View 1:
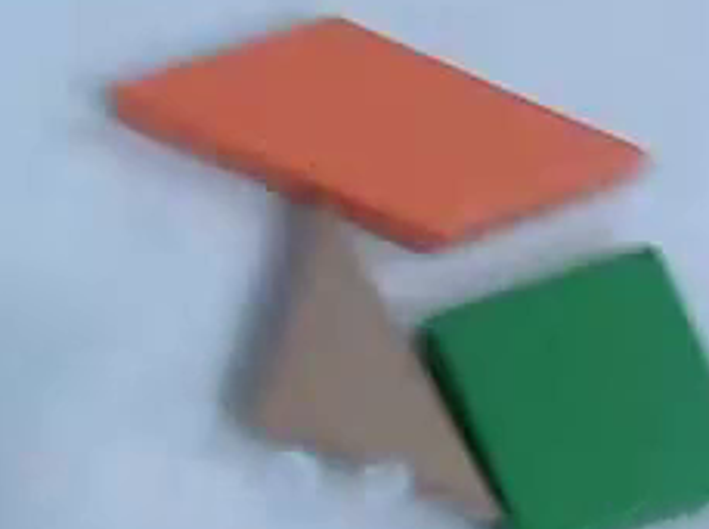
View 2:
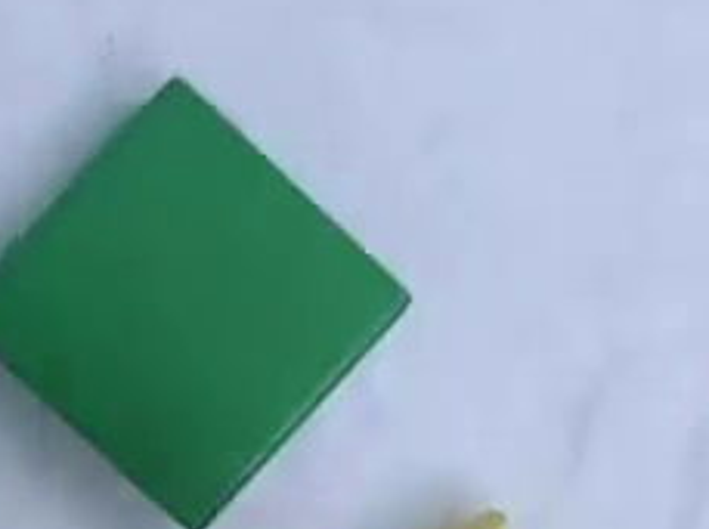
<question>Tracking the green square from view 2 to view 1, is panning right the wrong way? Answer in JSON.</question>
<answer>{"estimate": "no"}</answer>
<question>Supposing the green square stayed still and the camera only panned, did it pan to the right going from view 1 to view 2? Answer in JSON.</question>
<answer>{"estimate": "yes"}</answer>
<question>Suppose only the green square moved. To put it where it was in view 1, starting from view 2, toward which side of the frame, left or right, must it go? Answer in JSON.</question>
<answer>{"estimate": "right"}</answer>
